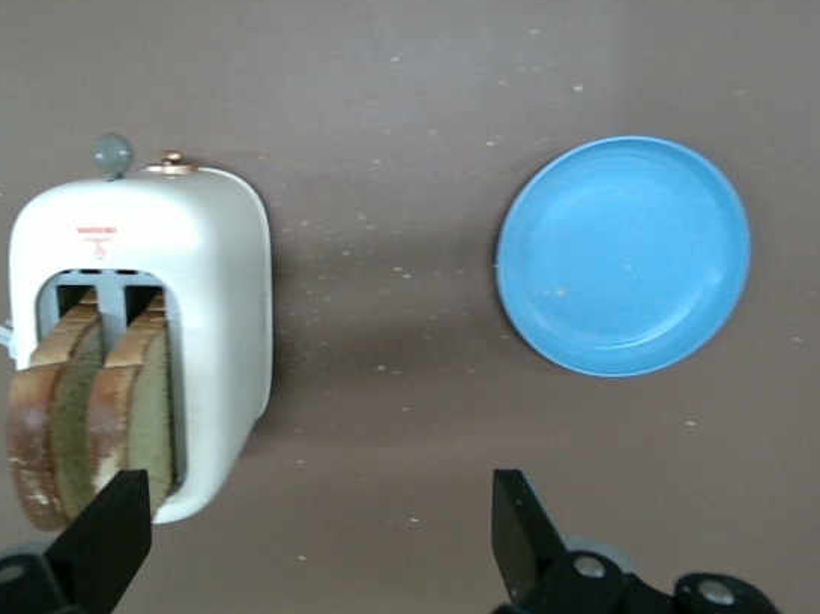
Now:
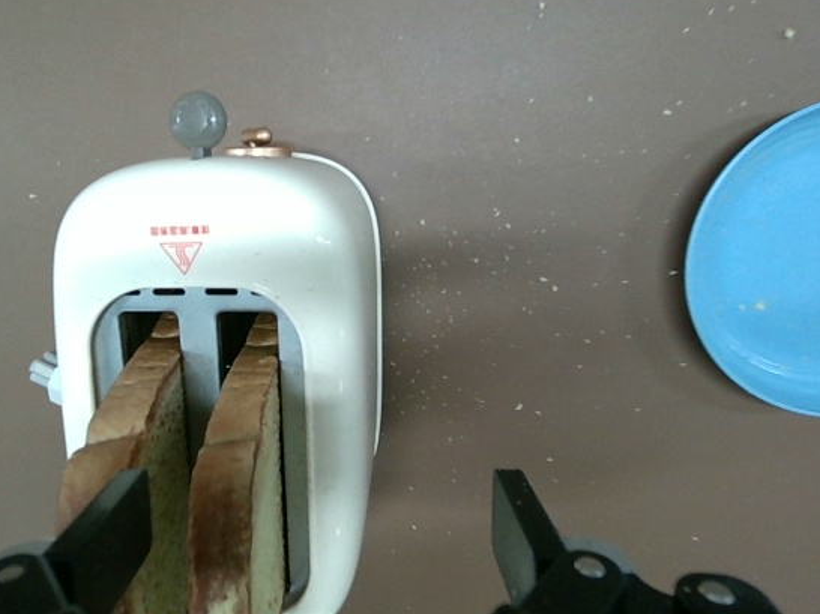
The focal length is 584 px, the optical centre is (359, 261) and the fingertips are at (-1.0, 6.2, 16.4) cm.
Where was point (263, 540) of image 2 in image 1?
[144, 433]
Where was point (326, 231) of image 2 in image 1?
[200, 234]
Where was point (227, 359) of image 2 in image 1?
[131, 318]
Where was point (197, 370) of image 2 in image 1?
[111, 325]
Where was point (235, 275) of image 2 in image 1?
[135, 261]
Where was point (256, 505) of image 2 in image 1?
[134, 404]
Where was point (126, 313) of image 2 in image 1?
[61, 285]
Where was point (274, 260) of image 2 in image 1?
[160, 252]
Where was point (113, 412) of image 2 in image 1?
[47, 348]
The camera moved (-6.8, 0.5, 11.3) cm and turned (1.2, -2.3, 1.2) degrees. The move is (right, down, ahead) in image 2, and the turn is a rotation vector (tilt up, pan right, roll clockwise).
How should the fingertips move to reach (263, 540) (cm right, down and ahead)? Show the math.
Match in image 1: (144, 433)
Lens distortion: small
Without the rotation = (144, 433) rotated by (-1.2, 2.3, -1.2) degrees = (173, 448)
Parallax in y = 448 - 540 = -92 px
Pixels from centre = 448 - 261 = 187 px
Depth = (focal length × move down - pixels from centre × move ahead) / parallax = (584 × 0.5 - 187 × 11.3) / (-92) = (292 - 2113.1) / (-92) = -1821.1 / (-92) = 19.8 cm
Right of the camera = (x - centre x) × depth / focal length = (263 - 359) × 19.8 / 584 = -3.3 cm
Down from the camera = (y - centre y) × depth / focal length = (540 - 261) × 19.8 / 584 = 9.5 cm
Offset = (right, down, depth) - fingertips = (-3.3, 9.5, 19.8) - (-1.0, 6.2, 16.4) = (-2.3, 3.3, 3.4) cm
Would the fingertips close on that exact spot? no
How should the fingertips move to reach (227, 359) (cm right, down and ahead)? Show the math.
Match in image 1: (131, 318)
Lens distortion: small
Without the rotation = (131, 318) rotated by (-1.2, 2.3, -1.2) degrees = (158, 334)
Parallax in x = 158 - 227 = -69 px
Pixels from centre = 158 - 359 = -201 px
Depth = (focal length × move right - pixels from centre × move ahead) / parallax = (584 × (-6.8) - (-201) × 11.3) / (-69) = (-3971.2 - (-2271.3)) / (-69) = -1699.9 / (-69) = 24.6 cm
Right of the camera = (x - centre x) × depth / focal length = (227 - 359) × 24.6 / 584 = -5.6 cm
Down from the camera = (y - centre y) × depth / focal length = (359 - 261) × 24.6 / 584 = 4.1 cm
Offset = (right, down, depth) - fingertips = (-5.6, 4.1, 24.6) - (-1.0, 6.2, 16.4) = (-4.6, -2.1, 8.2) cm
Would the fingertips close on that exact spot? no
